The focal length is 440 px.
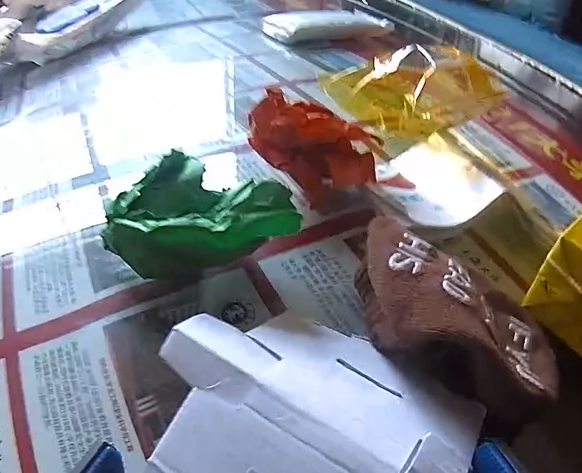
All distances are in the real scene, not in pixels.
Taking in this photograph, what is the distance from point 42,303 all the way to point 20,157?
0.148 m

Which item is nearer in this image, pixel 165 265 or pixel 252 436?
pixel 252 436

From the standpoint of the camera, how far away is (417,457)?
0.091m

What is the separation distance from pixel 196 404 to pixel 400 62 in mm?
203

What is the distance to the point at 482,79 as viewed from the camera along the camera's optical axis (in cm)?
19.6

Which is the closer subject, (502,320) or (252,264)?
(502,320)

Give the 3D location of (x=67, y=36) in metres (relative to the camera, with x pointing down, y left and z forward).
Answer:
(-0.239, 0.247, 0.410)

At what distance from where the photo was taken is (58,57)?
0.420 meters

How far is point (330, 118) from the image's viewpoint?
18.1 cm

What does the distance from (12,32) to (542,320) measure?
1.786 feet

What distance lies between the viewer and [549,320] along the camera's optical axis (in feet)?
0.465

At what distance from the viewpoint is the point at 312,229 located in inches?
7.62

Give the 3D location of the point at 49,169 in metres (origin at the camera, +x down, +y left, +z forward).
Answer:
(-0.048, 0.146, 0.237)

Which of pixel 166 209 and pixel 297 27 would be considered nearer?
pixel 166 209

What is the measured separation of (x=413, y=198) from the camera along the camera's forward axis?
0.187m

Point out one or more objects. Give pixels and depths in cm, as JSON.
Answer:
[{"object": "white pack", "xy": [325, 25], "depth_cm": 42.1}, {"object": "green paper ball", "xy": [198, 216], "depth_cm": 14.6}, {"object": "red paper ball", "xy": [311, 145], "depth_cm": 18.3}]

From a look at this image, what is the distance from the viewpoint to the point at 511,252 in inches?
7.49

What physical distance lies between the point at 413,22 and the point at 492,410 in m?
0.582
